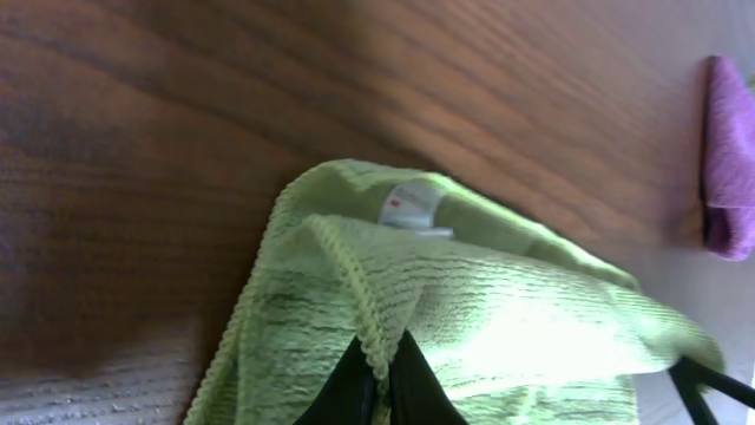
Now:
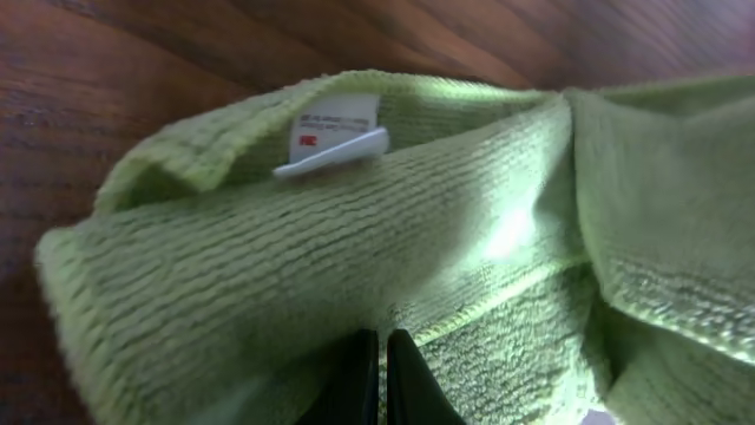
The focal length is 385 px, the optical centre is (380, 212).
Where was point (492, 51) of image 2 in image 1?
[471, 119]
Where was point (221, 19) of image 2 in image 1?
[288, 109]
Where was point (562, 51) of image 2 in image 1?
[525, 115]
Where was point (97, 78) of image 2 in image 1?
[211, 152]
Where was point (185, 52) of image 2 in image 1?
[265, 132]
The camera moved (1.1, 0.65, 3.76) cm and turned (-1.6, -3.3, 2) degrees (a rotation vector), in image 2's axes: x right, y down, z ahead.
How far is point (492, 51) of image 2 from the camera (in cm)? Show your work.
In image 1: (471, 119)
Lens distortion: small
Corrected for the turn = (471, 119) rotated by (1.6, 3.3, -2) degrees = (492, 102)
Shift in y = 102 - 51 = 51 px
Pixels from centre = 102 - 212 = -110 px
Depth = (focal length · move down - pixels from centre · move ahead) / shift = (385 · 0.65 - (-110) · 3.76) / 51 = (250.25 - (-413.6)) / 51 = 663.85 / 51 = 13.0 cm
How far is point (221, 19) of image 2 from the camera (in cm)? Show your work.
In image 1: (288, 109)
Lens distortion: small
Corrected for the turn = (288, 109) rotated by (1.6, 3.3, -2) degrees = (307, 102)
Shift in x = 307 - 221 = 86 px
Pixels from centre = 307 - 380 = -73 px
Depth = (focal length · move right - pixels from centre · move ahead) / shift = (385 · 1.1 - (-73) · 3.76) / 86 = (423.5 - (-274.48)) / 86 = 697.98 / 86 = 8.1 cm
